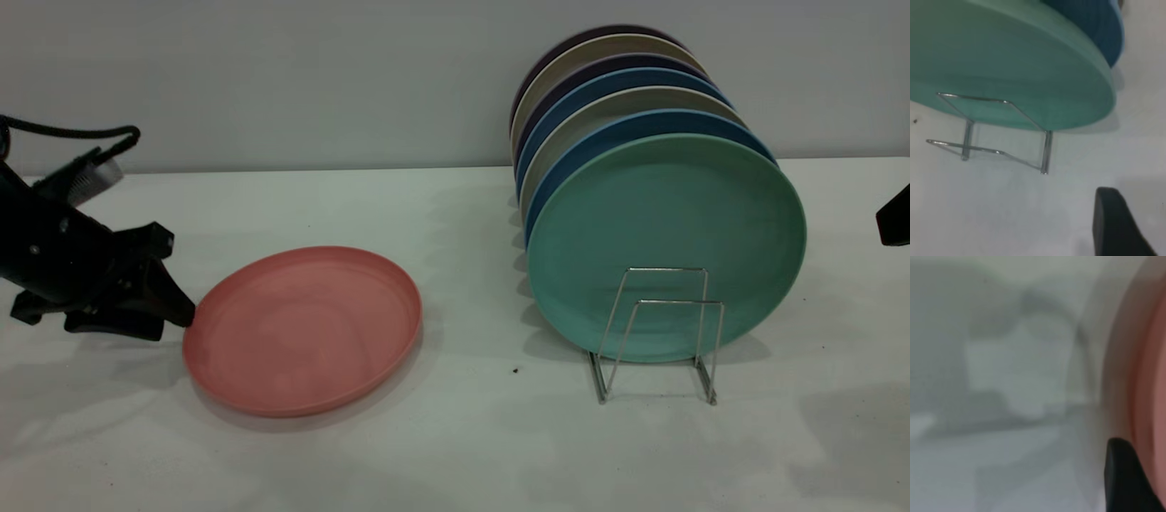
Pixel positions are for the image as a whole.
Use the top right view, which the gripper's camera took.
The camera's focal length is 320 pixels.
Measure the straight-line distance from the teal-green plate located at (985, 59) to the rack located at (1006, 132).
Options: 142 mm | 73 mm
142 mm
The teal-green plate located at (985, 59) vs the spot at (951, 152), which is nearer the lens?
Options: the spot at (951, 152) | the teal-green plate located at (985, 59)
the teal-green plate located at (985, 59)
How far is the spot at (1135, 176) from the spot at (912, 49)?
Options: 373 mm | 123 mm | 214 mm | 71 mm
214 mm
